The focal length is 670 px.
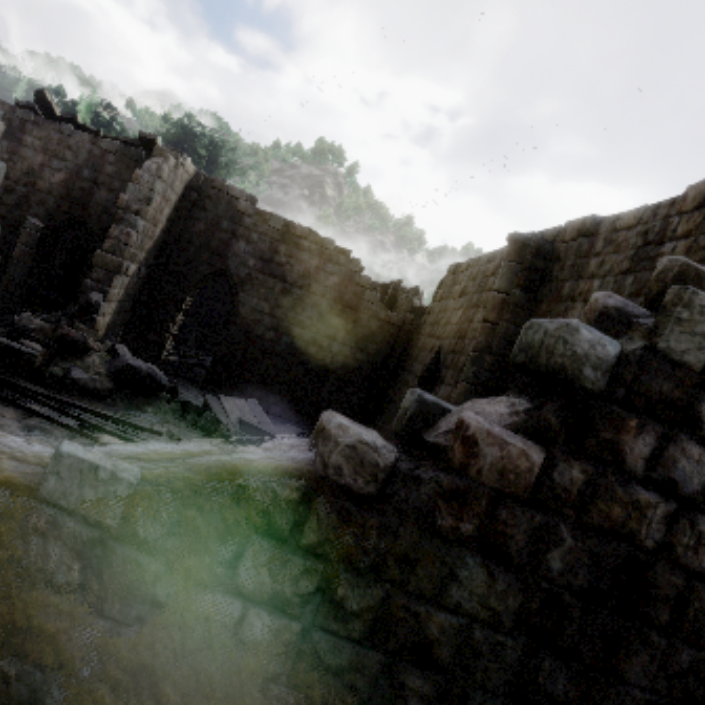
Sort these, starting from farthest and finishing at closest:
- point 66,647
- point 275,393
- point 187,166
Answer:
point 275,393, point 187,166, point 66,647

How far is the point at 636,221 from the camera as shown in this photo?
11.1m

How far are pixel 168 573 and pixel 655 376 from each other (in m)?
3.32

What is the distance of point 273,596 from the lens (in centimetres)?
417

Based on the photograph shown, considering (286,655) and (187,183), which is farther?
(187,183)

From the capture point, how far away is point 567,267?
13034 mm

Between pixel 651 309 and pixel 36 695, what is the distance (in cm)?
491

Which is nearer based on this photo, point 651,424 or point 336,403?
point 651,424

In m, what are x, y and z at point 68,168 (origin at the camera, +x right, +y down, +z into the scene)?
(-9.78, -6.24, 22.43)

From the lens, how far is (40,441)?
9.60m

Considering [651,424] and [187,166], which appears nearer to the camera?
[651,424]

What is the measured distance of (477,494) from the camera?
4356mm

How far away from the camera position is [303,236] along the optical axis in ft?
77.3

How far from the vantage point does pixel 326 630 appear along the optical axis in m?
4.23

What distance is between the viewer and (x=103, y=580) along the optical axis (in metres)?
4.02

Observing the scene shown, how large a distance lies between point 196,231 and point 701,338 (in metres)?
20.6

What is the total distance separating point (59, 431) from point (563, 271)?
952 cm

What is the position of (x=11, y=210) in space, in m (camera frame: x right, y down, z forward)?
(-11.70, -4.80, 22.20)

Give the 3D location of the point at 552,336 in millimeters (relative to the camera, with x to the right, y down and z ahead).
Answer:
(1284, -92, 4506)

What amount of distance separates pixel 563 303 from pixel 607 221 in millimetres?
1568

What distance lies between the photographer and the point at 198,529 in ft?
13.4

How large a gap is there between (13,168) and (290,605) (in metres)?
22.6

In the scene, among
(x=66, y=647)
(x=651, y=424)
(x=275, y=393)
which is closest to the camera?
(x=66, y=647)
